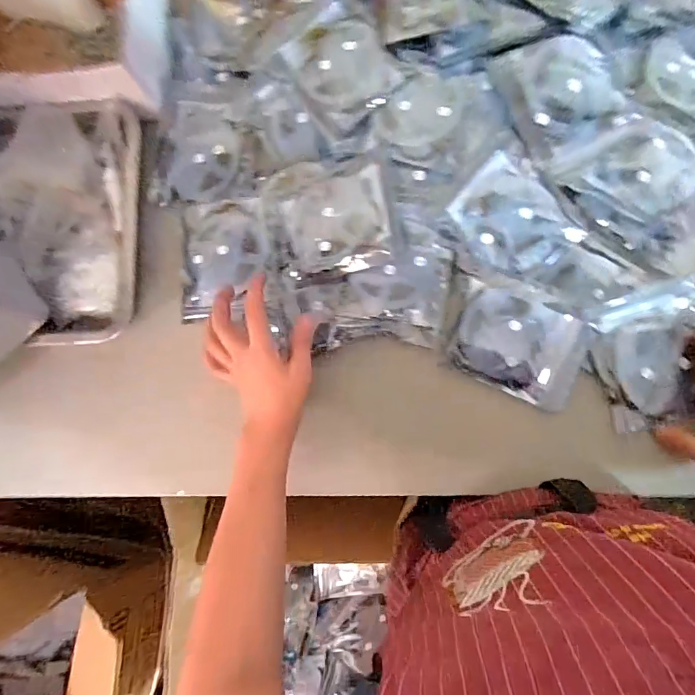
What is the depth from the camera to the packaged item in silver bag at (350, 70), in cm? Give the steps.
Edges: (305, 33), (364, 122)
True size parallel to the image plane ≈ 12.3 cm
Apparent size = sqrt((364 - 305)^2 + (122 - 33)^2) = 107 px
Focal length ≈ 440 px
Depth = focal length * true size / apparent size = 440 * 12.3 / 107 = 50.6 cm
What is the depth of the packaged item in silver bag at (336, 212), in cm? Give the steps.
Edges: (268, 223), (389, 207)
True size parallel to the image plane ≈ 14.1 cm
Apparent size = sqrt((389 - 268)^2 + (223 - 207)^2) = 122 px
Depth = focal length * true size / apparent size = 440 * 14.1 / 122 = 50.9 cm
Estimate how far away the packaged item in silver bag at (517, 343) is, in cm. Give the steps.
Edges: (458, 311), (581, 367)
True size parallel to the image plane ≈ 15.4 cm
Apparent size = sqrt((581 - 458)^2 + (367 - 311)^2) = 135 px
Depth = focal length * true size / apparent size = 440 * 15.4 / 135 = 50.2 cm
